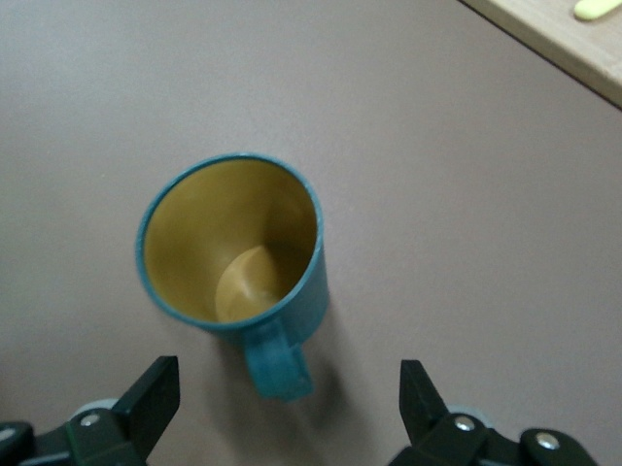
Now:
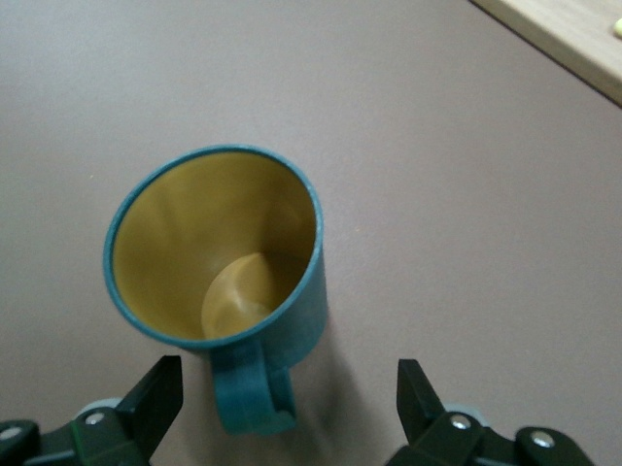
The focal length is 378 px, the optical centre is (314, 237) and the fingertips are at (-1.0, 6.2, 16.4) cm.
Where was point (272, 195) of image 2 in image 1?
[273, 195]
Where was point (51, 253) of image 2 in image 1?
[74, 248]
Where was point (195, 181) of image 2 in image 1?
[207, 186]
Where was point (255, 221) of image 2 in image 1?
[258, 219]
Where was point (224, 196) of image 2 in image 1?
[231, 198]
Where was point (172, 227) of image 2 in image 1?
[189, 227]
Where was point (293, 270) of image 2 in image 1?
[294, 259]
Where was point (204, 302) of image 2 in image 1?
[217, 291]
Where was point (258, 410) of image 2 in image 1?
[283, 377]
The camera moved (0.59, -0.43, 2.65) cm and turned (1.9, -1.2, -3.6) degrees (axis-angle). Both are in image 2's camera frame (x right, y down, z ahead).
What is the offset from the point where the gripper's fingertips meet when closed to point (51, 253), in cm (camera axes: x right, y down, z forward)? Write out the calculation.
Same point in image 1: (74, 248)
Lens distortion: small
Corrected for the turn = (74, 248) rotated by (-1.9, 1.2, 3.6) degrees = (84, 246)
Parallax in x = 84 − 51 = 33 px
Pixels from centre = 84 − 314 = -230 px
Depth = (focal length × move right − pixels from centre × move ahead) ÷ parallax = (378 × 0.59 − (-230) × 2.65) ÷ 33 = (223.02 − (-609.5)) ÷ 33 = 832.52 ÷ 33 = 25.2 cm
Right of the camera ≈ -17.7 cm
Down from the camera ≈ 1.1 cm
From the fingertips = (right, down, depth) − fingertips = (-17.7, 1.1, 25.2) − (-1.0, 6.2, 16.4) = (-16.7, -5.1, 8.8) cm
Is that point where the fingertips would close? no
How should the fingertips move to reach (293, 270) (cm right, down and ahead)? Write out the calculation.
Same point in image 1: (294, 259)
Lens distortion: small
Corrected for the turn = (294, 259) rotated by (-1.9, 1.2, 3.6) degrees = (300, 271)
Parallax in x = 300 − 293 = 7 px, too small to triangulate
Depth ≈ 21.7 cm
Right of the camera = (x − centre x) × depth ÷ focal length = (293 − 314) × 21.7 ÷ 378 = -1.2 cm
Down from the camera = (y − centre y) × depth ÷ focal length = (270 − 237) × 21.7 ÷ 378 = 1.9 cm
From the fingertips = (right, down, depth) − fingertips = (-1.2, 1.9, 21.7) − (-1.0, 6.2, 16.4) = (-0.2, -4.3, 5.3) cm
Is that point where the fingertips would close? no
